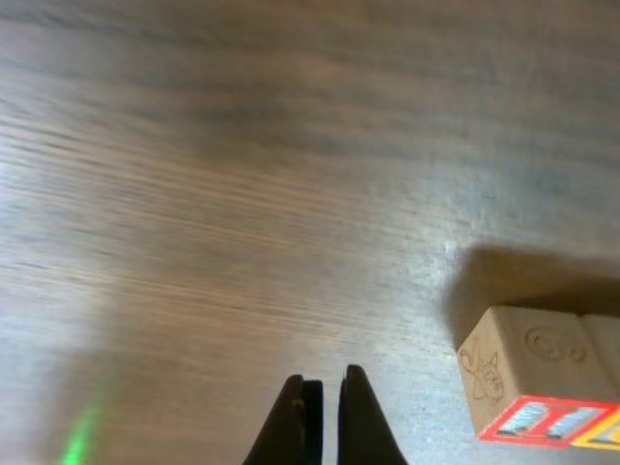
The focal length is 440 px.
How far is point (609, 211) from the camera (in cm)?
10.8
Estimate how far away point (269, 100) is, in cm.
9.0
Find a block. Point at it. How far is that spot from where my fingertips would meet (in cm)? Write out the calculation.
Where the fingertips would meet: at (309, 397), depth ~ 9.5 cm
Block: at (542, 394), depth ~ 11.3 cm
Forward = object depth - fingertip depth = 11.3 - 9.5 = 1.8 cm
Right of the fingertips ~ 6.1 cm
Down from the fingertips ~ 0.6 cm
Distance = sqrt(forward**2 + right**2 + down**2) = sqrt(1.8**2 + 6.1**2 + 0.6**2) = 6.4 cm
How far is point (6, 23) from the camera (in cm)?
8.1
